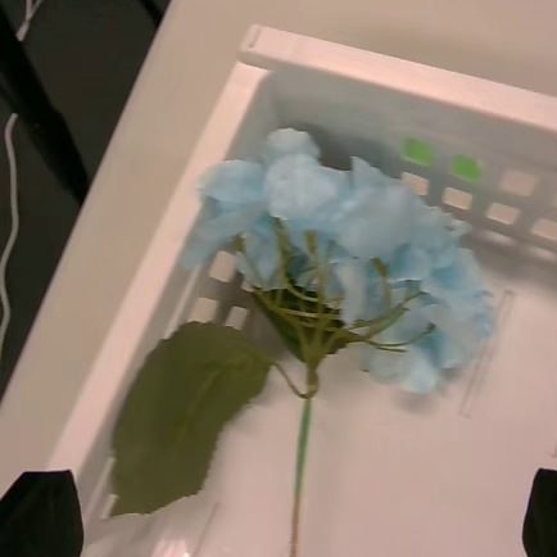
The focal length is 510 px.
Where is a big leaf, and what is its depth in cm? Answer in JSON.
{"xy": [167, 434], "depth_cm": 24.6}
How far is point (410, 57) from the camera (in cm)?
34.5
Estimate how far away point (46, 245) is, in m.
1.318
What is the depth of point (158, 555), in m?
0.295
